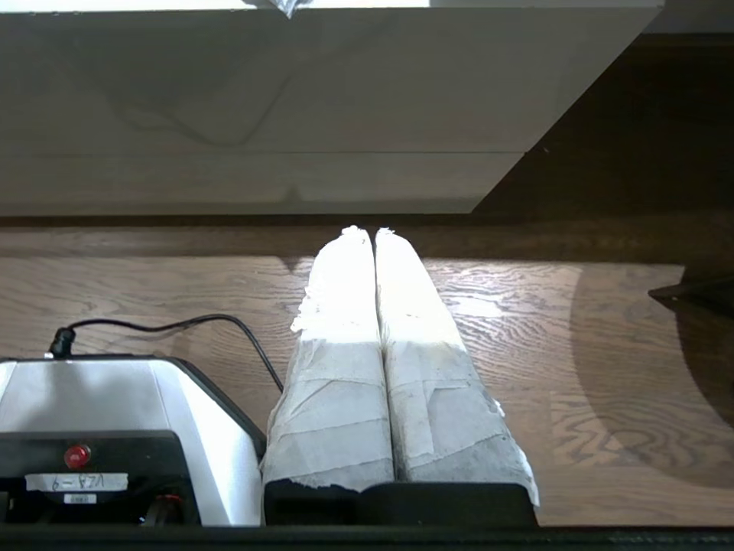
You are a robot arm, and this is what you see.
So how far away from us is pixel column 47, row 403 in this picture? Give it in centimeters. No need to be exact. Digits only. 58
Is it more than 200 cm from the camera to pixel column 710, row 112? no
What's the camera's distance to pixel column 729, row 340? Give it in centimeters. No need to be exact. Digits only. 92
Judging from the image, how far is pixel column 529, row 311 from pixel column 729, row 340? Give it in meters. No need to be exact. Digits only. 0.36
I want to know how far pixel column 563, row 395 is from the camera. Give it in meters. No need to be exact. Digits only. 0.88
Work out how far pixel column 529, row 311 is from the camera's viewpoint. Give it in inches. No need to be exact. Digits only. 36
